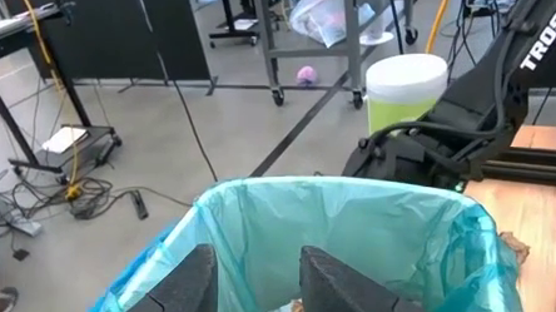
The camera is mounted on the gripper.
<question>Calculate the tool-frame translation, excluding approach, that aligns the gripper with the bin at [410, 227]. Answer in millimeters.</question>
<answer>108 mm right and 54 mm down.</answer>
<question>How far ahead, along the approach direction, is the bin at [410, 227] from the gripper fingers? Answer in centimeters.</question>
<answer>About 14.5 cm.</answer>
